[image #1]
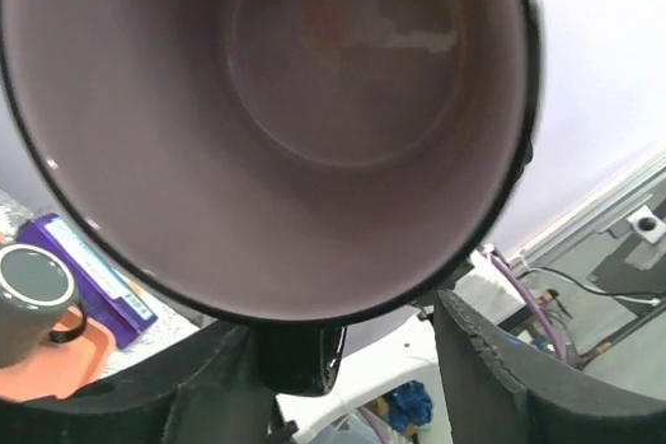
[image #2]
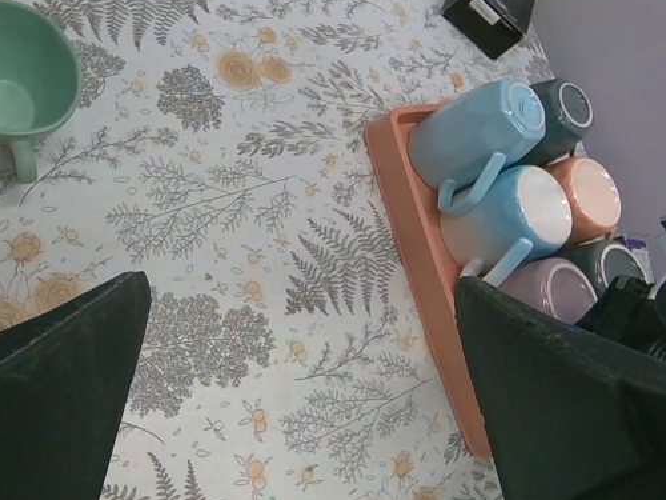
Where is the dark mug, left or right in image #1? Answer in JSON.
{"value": "left"}
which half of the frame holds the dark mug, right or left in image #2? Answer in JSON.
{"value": "right"}
